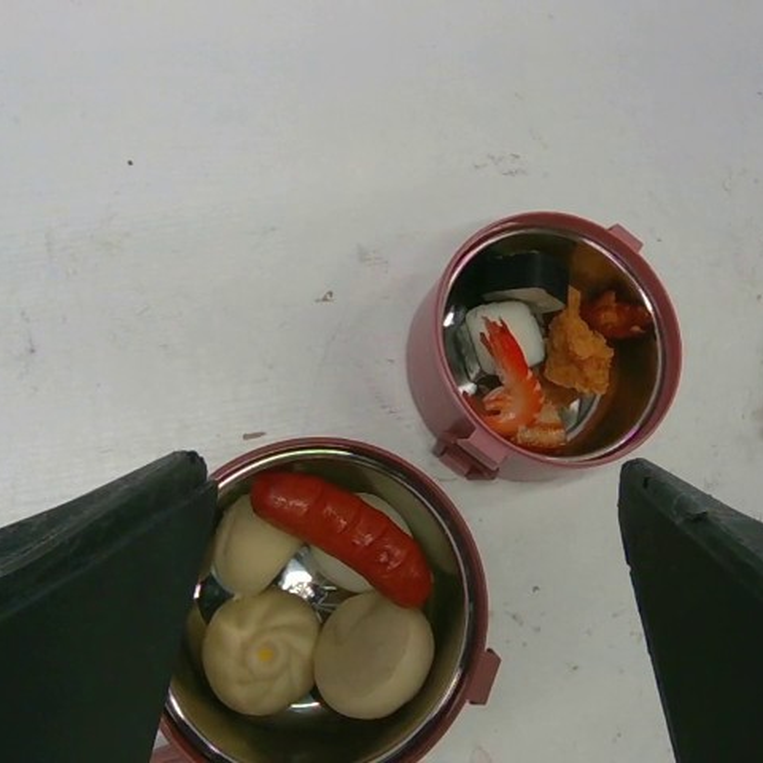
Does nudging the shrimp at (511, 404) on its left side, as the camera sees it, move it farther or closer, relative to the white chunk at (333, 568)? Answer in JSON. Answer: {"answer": "farther"}
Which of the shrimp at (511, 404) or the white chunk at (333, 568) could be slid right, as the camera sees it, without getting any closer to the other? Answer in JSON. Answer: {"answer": "the shrimp"}
